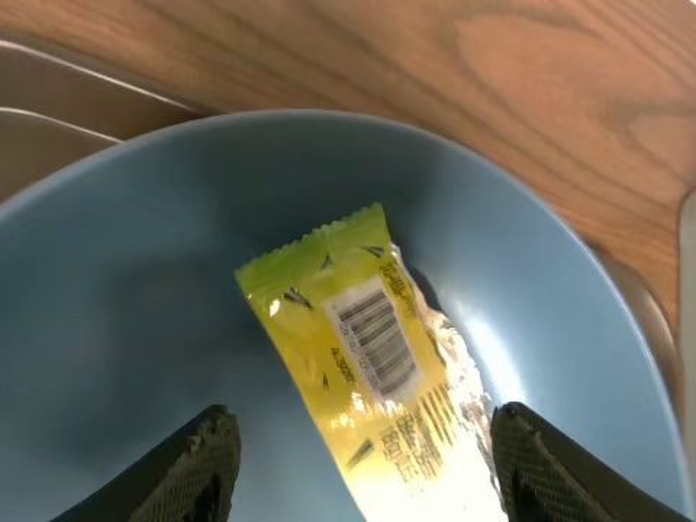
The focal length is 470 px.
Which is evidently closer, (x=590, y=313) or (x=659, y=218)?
(x=590, y=313)

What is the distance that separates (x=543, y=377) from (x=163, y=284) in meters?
0.122

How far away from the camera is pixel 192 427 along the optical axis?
8.0 centimetres

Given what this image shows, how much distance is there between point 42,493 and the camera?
11.1 centimetres

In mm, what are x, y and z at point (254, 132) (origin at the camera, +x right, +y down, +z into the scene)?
(-20, -28, 103)

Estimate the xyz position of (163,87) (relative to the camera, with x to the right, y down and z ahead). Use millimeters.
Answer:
(-55, -52, 142)

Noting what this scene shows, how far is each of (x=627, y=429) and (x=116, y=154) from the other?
157mm

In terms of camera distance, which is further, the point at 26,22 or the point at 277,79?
the point at 277,79

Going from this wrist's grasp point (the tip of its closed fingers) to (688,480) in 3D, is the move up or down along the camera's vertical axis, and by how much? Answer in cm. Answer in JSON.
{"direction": "down", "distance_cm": 3.1}

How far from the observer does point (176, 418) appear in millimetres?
130

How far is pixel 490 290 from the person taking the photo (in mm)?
151

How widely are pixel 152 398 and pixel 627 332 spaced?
0.449 ft

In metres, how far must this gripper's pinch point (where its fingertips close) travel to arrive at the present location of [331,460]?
0.058

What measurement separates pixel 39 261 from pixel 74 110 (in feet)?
0.194

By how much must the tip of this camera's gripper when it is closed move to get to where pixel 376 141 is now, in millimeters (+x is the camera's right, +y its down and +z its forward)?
(5, -63, 21)

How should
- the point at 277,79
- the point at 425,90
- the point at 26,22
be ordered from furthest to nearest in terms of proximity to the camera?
1. the point at 425,90
2. the point at 277,79
3. the point at 26,22

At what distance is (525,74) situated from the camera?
205 mm

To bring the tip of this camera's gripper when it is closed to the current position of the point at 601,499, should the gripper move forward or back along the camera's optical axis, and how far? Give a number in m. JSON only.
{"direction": "back", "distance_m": 0.038}

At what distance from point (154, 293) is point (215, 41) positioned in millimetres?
82

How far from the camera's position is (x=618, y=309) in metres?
0.136

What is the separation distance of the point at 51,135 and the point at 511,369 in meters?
0.154

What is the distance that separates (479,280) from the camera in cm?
15.0

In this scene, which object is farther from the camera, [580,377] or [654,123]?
[654,123]

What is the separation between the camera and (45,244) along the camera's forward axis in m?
0.089

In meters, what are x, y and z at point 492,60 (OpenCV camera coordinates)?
(0.062, -0.086, 0.198)

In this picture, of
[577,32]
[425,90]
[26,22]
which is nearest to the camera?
[26,22]

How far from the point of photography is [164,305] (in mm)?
130
